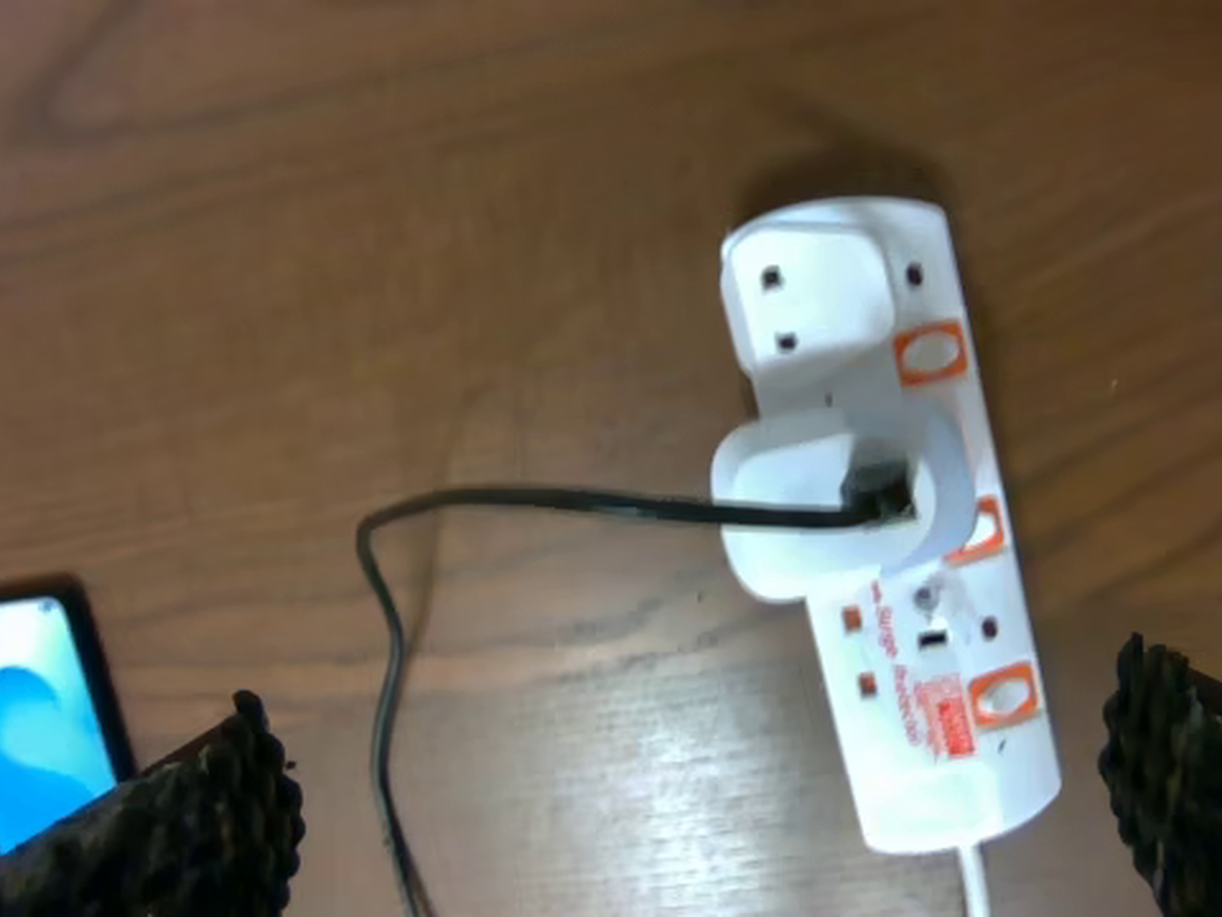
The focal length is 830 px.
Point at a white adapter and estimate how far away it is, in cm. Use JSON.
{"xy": [849, 327], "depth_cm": 23.8}
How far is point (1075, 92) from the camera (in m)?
0.245
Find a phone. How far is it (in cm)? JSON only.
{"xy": [19, 653], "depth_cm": 33.5}
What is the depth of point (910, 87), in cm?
25.3
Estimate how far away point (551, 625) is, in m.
0.303
